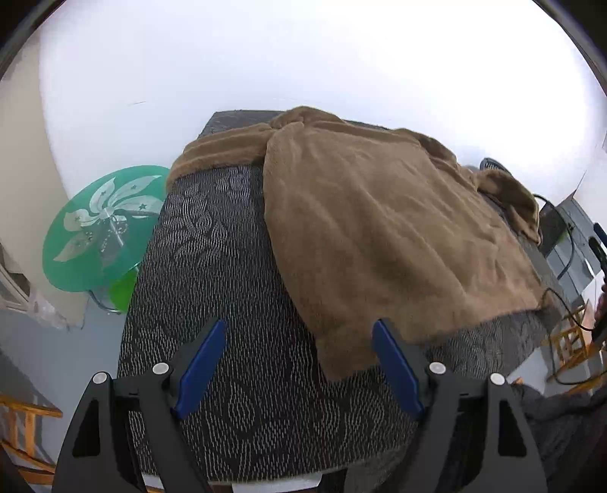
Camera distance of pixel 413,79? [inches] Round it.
Roughly 21 in
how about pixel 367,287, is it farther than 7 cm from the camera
Yes
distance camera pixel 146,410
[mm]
Roughly 47 mm
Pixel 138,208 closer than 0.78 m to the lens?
Yes
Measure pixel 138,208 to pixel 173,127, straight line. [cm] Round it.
Roughly 27 cm
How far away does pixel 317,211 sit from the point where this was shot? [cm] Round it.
Roughly 23 cm
